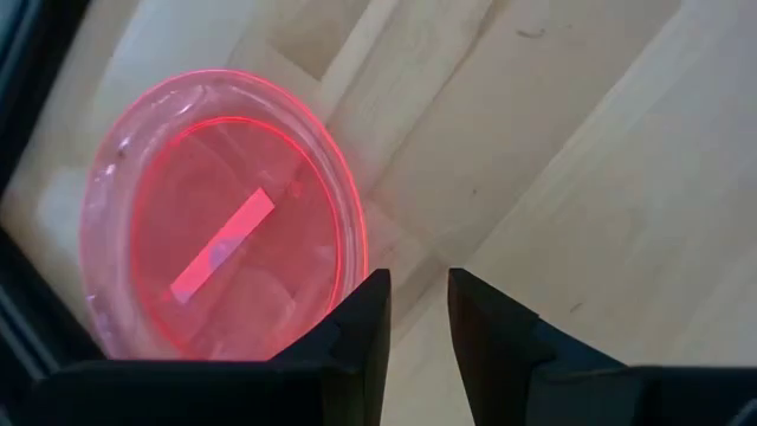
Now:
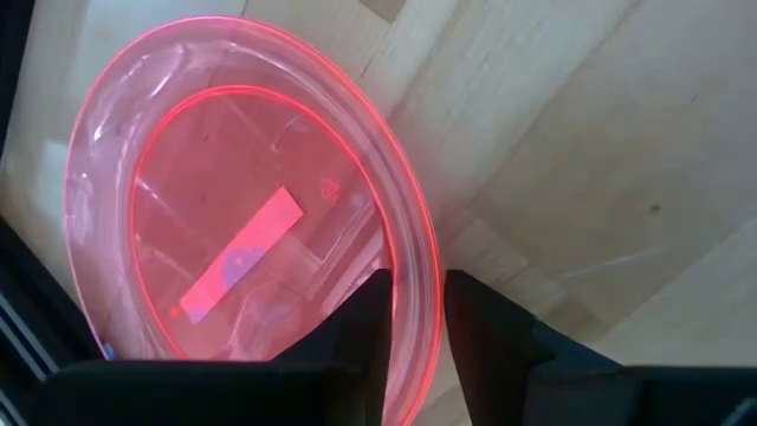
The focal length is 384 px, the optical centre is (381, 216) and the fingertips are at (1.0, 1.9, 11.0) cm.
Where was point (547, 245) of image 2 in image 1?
[415, 220]
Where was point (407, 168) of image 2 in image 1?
[345, 168]
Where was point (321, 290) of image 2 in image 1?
[284, 266]
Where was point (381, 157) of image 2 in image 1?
[329, 162]
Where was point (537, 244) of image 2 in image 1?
[410, 219]
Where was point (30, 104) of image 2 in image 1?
[48, 136]
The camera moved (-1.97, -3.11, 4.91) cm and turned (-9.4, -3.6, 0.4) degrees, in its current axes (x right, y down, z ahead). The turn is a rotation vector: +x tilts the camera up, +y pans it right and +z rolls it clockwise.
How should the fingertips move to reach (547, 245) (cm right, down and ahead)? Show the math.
In image 1: (415, 220)
Lens distortion: small
Without the rotation = (415, 220) rotated by (9.4, 3.6, -0.4) degrees = (440, 156)
Parallax in x = 440 - 547 = -107 px
Pixels from centre = 440 - 381 = 59 px
Depth = (focal length * move right - pixels from centre * move ahead) / parallax = (384 * (-1.97) - 59 * 4.91) / (-107) = (-756.48 - 289.69) / (-107) = -1046.17 / (-107) = 9.8 cm
Right of the camera = (x - centre x) * depth / focal length = (547 - 381) * 9.8 / 384 = 4.2 cm
Down from the camera = (y - centre y) * depth / focal length = (245 - 216) * 9.8 / 384 = 0.7 cm
Offset = (right, down, depth) - fingertips = (4.2, 0.7, 9.8) - (1.0, 1.9, 11.0) = (3.2, -1.2, -1.2) cm
Would closing now pinch that exact spot? maybe
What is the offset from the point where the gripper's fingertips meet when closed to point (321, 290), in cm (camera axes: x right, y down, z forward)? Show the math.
In image 1: (284, 266)
Lens distortion: small
Without the rotation = (284, 266) rotated by (9.4, 3.6, -0.4) degrees = (310, 203)
Parallax in y = 203 - 290 = -87 px
Pixels from centre = 203 - 216 = -13 px
Depth = (focal length * move down - pixels from centre * move ahead) / parallax = (384 * (-3.11) - (-13) * 4.91) / (-87) = (-1194.24 - (-63.83)) / (-87) = -1130.41 / (-87) = 13.0 cm
Right of the camera = (x - centre x) * depth / focal length = (321 - 381) * 13.0 / 384 = -2.0 cm
Down from the camera = (y - centre y) * depth / focal length = (290 - 216) * 13.0 / 384 = 2.5 cm
Offset = (right, down, depth) - fingertips = (-2.0, 2.5, 13.0) - (1.0, 1.9, 11.0) = (-3.0, 0.6, 2.0) cm
Would closing now pinch that exact spot? no
